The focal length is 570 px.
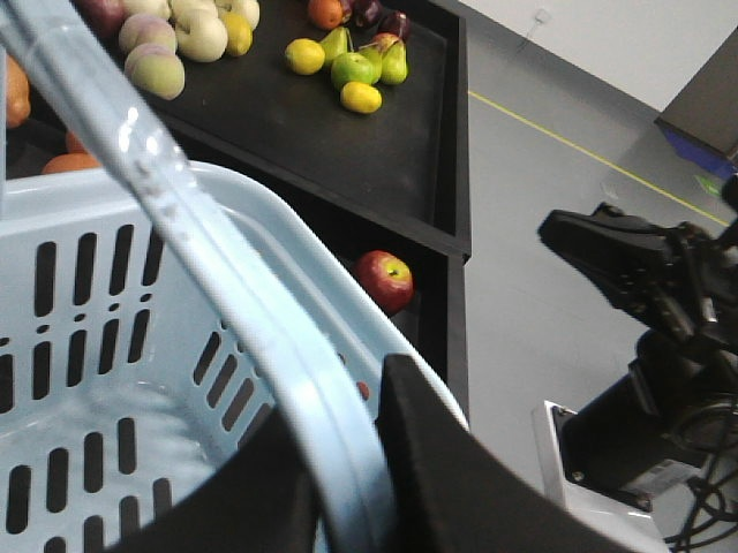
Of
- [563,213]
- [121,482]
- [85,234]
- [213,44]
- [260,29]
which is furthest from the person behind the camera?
[260,29]

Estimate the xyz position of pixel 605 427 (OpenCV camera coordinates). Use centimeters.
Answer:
(20.8, 14.8, 49.4)

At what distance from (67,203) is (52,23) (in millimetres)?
160

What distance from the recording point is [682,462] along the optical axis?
0.480 meters

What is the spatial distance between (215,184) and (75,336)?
4.49 inches

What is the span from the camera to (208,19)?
0.847 meters

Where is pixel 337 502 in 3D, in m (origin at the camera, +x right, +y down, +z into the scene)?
(-0.004, 0.035, 0.081)

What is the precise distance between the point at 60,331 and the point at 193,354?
0.237ft

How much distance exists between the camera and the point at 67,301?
0.271m

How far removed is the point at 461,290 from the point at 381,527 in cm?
59.3

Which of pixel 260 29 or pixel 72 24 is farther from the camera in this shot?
pixel 260 29

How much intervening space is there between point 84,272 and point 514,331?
6.242 ft

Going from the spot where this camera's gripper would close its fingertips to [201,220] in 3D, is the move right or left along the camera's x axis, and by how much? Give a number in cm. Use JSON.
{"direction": "left", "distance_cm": 2.7}

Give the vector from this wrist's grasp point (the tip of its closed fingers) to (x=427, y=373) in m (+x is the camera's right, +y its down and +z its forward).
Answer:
(0.027, 0.020, 0.122)

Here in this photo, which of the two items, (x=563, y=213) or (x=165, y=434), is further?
(x=563, y=213)

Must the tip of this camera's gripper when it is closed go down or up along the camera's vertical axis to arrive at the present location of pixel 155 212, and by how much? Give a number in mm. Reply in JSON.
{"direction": "up", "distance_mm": 37}

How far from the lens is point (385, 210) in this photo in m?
0.707

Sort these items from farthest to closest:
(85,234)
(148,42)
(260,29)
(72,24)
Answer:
(260,29), (148,42), (85,234), (72,24)

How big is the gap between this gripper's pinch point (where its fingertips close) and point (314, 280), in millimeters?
145

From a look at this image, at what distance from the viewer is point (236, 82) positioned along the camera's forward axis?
900 millimetres

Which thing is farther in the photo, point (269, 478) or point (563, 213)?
point (563, 213)

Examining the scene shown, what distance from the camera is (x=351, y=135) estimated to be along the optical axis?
0.943m

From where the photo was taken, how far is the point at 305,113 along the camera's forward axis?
3.046ft

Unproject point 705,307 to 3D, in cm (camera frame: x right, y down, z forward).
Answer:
(21.3, 3.2, 36.0)

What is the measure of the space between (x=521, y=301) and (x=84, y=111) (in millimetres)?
2179

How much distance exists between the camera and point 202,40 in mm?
843

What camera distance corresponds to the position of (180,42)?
2.762ft
